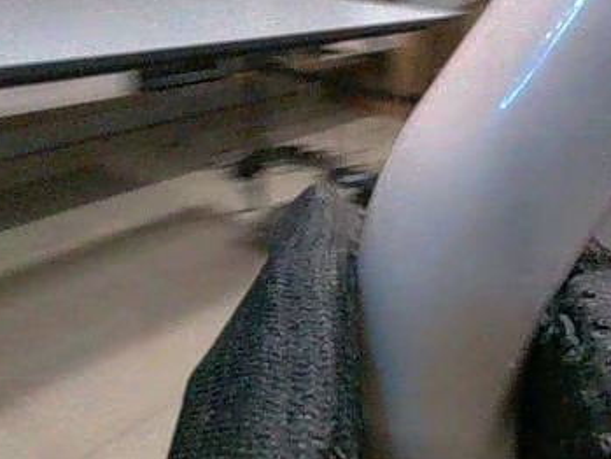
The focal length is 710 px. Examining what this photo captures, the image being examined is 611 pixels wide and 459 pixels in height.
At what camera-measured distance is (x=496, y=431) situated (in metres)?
0.074

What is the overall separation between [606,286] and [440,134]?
0.077ft

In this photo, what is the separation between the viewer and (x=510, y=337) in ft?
0.226

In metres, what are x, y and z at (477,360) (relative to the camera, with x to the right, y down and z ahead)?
(0.017, 0.013, 0.070)

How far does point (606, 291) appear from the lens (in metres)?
0.071

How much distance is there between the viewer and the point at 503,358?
0.229ft

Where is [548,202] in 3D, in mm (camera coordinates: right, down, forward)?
(23, -2, 64)

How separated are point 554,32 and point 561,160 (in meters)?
0.012

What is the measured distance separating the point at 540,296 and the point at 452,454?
0.065 ft

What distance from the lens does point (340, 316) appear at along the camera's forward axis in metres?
0.071

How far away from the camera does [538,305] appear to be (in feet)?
0.224

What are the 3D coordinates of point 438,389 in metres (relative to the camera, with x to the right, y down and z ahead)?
(0.014, 0.016, 0.072)

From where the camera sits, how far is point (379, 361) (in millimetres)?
74

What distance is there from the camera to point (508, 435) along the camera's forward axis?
7.5 cm

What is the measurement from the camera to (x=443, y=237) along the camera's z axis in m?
0.068
